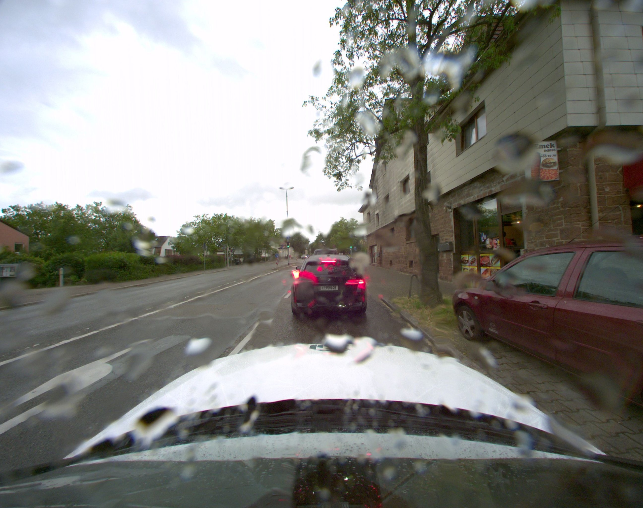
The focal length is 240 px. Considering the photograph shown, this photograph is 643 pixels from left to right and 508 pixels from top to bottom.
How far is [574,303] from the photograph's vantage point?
7.32 feet

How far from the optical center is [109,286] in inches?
576

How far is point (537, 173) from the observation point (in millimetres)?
5402

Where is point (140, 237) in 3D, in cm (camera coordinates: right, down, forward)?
(-3013, -241, 3910)

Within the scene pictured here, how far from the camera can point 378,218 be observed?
71.9ft

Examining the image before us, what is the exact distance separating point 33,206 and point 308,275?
76.5 meters

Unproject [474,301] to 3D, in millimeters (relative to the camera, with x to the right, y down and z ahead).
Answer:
(2227, 723, 3597)

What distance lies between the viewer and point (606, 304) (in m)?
2.02

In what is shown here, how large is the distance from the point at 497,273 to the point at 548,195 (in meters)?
4.16

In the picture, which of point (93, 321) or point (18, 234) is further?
point (18, 234)

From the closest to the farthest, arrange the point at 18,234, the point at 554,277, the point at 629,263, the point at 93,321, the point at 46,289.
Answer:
1. the point at 629,263
2. the point at 554,277
3. the point at 93,321
4. the point at 46,289
5. the point at 18,234

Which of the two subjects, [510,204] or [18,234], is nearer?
[510,204]

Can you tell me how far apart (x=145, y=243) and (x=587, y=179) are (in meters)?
50.2

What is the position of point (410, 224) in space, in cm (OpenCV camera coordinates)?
(528, -171, 1509)

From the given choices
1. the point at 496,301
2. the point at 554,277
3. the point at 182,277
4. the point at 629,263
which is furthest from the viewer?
the point at 182,277

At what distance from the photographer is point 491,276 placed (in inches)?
132

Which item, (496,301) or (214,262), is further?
(214,262)

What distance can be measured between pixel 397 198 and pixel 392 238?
392 centimetres

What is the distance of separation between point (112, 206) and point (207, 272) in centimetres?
4264

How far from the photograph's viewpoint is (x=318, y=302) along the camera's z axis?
5373mm

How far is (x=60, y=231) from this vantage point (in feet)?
112

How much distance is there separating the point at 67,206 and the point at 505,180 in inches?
3133

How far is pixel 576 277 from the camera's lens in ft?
7.54
